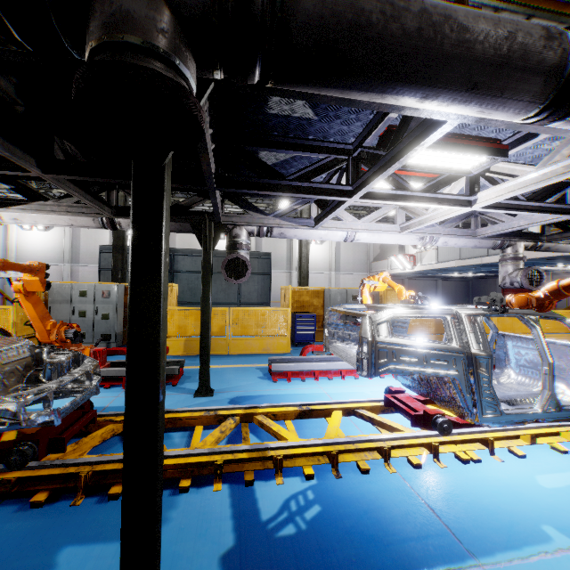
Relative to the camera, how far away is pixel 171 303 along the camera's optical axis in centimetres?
980

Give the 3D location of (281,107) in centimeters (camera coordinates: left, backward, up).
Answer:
(4, -335, 209)

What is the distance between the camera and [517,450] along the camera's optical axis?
12.0 ft

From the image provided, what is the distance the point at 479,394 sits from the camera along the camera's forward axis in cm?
340

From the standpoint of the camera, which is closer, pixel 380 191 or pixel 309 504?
pixel 309 504

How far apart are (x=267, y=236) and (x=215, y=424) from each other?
3.78 meters

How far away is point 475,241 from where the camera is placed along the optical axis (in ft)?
22.9

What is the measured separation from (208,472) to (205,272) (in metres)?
3.45

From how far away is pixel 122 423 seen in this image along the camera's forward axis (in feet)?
13.0

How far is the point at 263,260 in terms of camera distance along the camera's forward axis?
18.1 m

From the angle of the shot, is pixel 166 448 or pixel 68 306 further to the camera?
pixel 68 306

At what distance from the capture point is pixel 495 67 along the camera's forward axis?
1.61 meters

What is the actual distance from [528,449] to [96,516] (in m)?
5.08

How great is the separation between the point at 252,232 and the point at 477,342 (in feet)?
14.4

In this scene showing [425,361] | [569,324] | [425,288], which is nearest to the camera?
[425,361]

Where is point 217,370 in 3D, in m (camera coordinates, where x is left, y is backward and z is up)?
(1.70, -7.22, -2.18)

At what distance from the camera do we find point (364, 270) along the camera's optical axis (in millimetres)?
29547

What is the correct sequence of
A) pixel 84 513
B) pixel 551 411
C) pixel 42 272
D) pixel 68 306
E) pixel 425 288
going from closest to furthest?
pixel 84 513 → pixel 551 411 → pixel 42 272 → pixel 68 306 → pixel 425 288

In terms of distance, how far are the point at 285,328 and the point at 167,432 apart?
5.74m

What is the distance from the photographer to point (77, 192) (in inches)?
166

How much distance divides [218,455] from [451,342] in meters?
2.99

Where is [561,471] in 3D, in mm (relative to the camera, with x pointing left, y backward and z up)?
(-3220, -3318, -2172)
